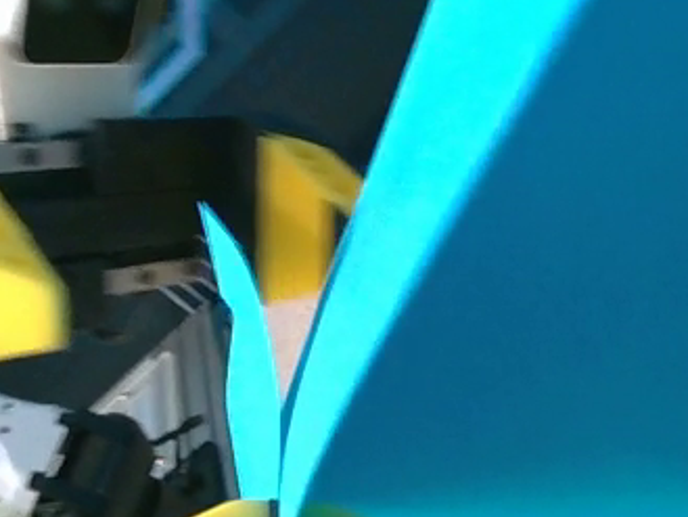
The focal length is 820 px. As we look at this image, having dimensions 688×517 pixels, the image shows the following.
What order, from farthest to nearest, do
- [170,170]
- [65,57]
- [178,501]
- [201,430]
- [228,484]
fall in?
[201,430], [228,484], [178,501], [170,170], [65,57]

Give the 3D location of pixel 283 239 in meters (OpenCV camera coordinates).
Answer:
(-0.020, -0.006, 0.260)

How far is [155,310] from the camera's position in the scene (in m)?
0.886

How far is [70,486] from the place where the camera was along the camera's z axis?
52.5cm

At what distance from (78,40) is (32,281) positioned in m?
0.096

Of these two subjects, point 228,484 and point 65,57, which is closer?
point 65,57

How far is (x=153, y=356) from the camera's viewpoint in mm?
899

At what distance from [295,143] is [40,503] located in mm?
369

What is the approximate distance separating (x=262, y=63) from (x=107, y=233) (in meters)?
0.556

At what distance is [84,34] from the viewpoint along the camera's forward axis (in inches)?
9.30

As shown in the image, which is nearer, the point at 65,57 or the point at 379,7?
the point at 65,57

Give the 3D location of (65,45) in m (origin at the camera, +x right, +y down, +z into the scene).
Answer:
(-0.083, -0.063, 0.235)

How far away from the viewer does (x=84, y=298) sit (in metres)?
0.260

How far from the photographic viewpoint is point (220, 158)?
279mm

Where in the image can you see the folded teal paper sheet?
(645,254)

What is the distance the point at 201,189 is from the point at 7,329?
11.4 centimetres

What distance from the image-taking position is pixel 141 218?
0.878 ft

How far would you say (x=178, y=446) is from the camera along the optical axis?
725mm
